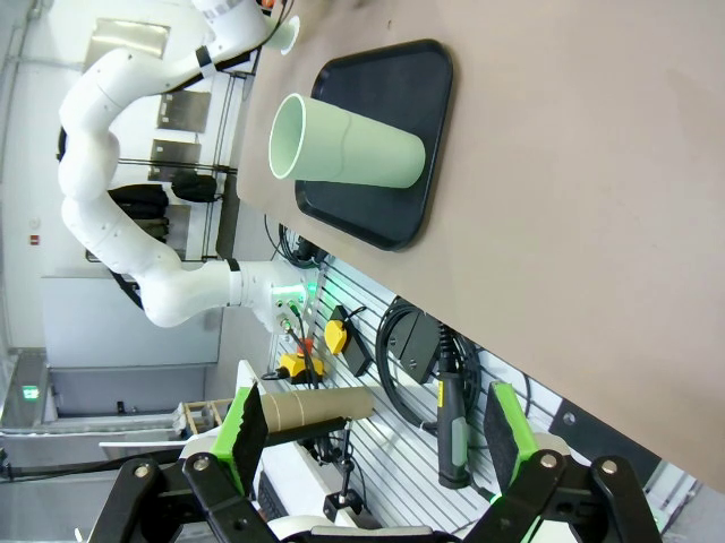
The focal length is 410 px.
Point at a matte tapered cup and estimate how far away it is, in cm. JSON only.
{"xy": [321, 141], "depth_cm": 36.6}
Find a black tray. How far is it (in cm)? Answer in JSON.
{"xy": [397, 85], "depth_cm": 49.5}
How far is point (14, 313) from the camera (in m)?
3.41
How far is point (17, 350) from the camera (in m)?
3.53
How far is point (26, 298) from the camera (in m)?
3.44
